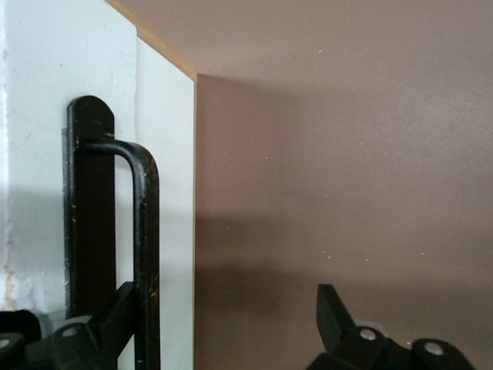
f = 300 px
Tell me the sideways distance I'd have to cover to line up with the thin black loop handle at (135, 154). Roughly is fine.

Left 0.04 metres.

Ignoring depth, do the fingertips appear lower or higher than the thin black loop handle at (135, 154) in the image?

Lower.

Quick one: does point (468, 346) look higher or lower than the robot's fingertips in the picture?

Lower.

